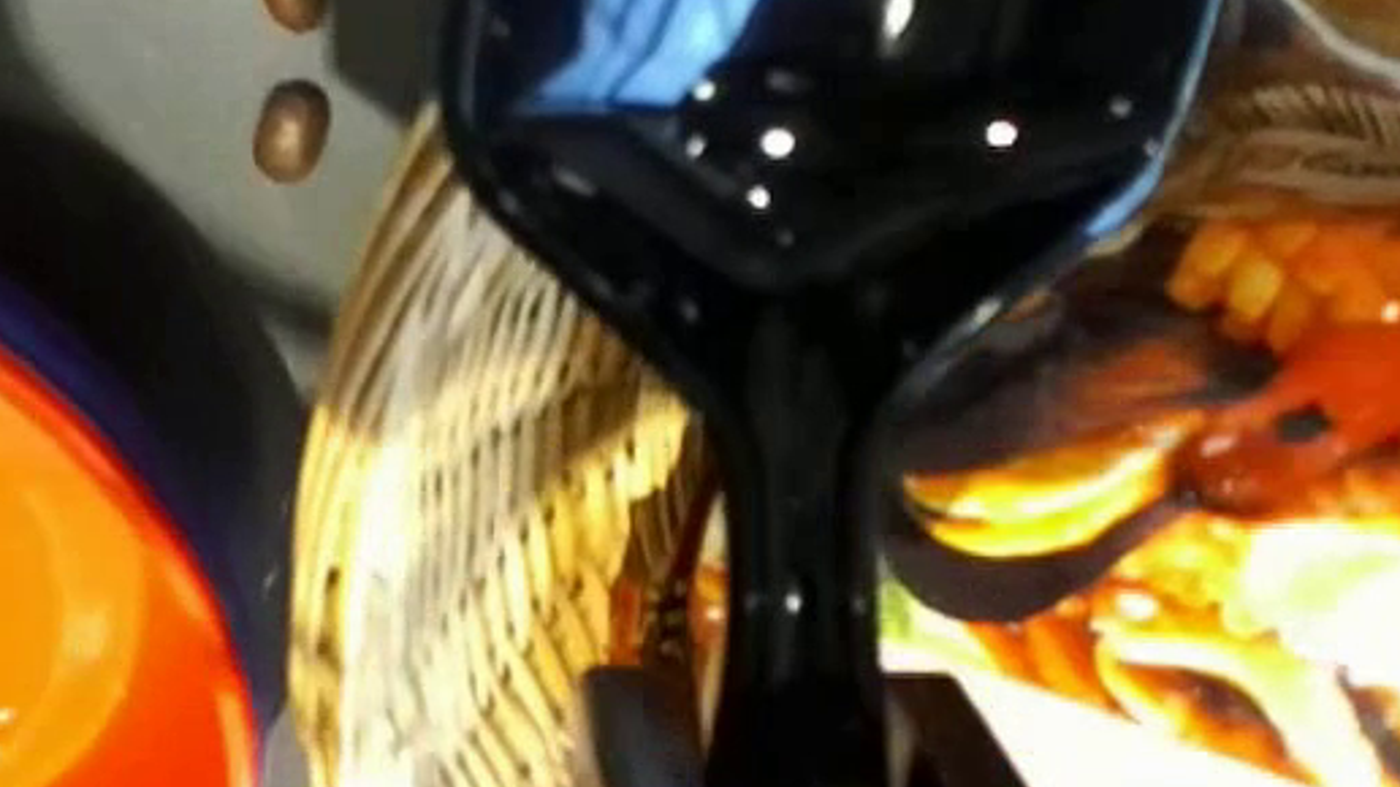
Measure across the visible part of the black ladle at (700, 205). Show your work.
Actual size ≈ 4.7 cm
Edge pixels: (443, 111), (991, 312)
Size in pixels = √((991 − 443)² + (312 − 111)²) = 584 px
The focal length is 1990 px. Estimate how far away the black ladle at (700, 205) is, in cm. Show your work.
Depth = focal length × actual size / size in pixels = 1990 × 4.7 / 584 = 16.0 cm
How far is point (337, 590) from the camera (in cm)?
21.4
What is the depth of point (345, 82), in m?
0.25
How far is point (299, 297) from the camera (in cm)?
26.3
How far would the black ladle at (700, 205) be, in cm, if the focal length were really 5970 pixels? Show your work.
Depth = focal length × actual size / size in pixels = 5970 × 4.7 / 584 = 48.0 cm
